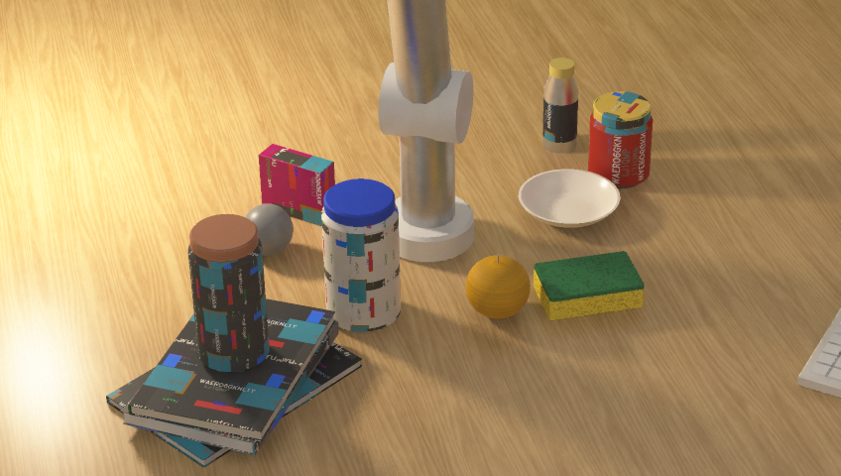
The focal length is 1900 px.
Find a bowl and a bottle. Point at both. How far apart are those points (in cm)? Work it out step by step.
Bowl: pixel (569, 197), depth ≈ 226.5 cm
Bottle: pixel (560, 107), depth ≈ 232.1 cm
Difference across the image ≈ 11.1 cm
Depth difference = 232.1 - 226.5 = 5.6 cm
Distance = √(difference across the image² + depth difference²) = √(11.1² + 5.6²) = 12.4 cm
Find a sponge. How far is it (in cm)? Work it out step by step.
Pixel: (588, 286)
Opposite edges: (536, 292), (639, 278)
Size in pixels = √((639 - 536)² + (292 - 278)²) = 104 px
Real size ≈ 11.3 cm
Distance = focal length · real size / size in pixels = 1900 · 11.3 / 104 = 206.4 cm
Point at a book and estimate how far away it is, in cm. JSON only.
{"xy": [234, 394], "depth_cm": 190.7}
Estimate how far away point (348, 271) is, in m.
2.004
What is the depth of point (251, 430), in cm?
186.3
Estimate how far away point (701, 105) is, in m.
2.451
